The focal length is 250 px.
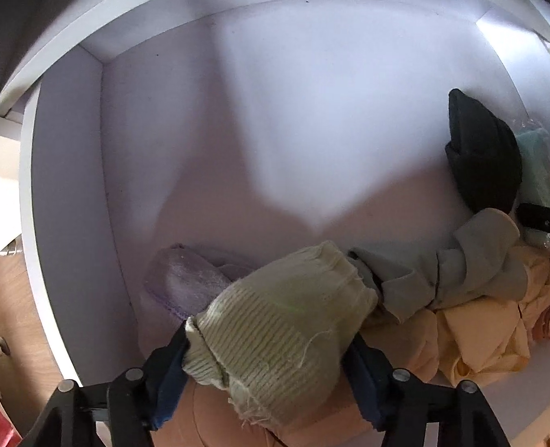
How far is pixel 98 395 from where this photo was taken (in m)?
0.053

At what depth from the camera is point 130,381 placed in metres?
0.060

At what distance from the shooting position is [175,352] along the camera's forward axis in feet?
0.263

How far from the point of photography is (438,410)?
0.051 m

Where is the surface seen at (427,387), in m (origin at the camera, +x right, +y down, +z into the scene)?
(0.053, 0.053, 0.059)

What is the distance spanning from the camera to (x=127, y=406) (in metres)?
0.049

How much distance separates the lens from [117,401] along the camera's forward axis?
0.049 metres

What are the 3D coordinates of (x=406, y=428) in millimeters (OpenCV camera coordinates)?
(36, 53, 43)

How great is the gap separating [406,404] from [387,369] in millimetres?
20

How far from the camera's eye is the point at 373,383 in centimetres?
6.7

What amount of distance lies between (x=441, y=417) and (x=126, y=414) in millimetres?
100

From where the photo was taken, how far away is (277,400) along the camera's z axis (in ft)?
0.240

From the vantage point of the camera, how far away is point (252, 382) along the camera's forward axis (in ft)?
0.248

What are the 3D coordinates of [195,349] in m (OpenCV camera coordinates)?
(-0.030, 0.047, 0.082)
